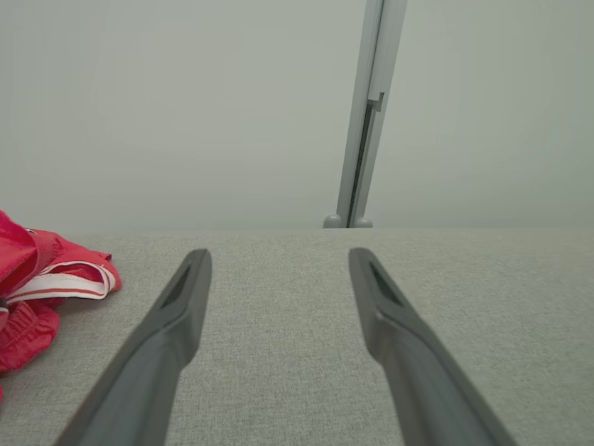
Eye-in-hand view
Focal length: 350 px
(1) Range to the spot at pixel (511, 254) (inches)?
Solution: 16.8 inches.
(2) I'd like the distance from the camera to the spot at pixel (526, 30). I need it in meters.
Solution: 0.650 meters.
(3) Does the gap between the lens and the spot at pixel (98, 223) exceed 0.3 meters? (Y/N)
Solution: Y.
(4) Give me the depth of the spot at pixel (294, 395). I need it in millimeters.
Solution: 224 millimeters.
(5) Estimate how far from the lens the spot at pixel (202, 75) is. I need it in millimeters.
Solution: 631 millimeters.
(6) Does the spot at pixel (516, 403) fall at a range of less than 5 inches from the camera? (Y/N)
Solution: N.
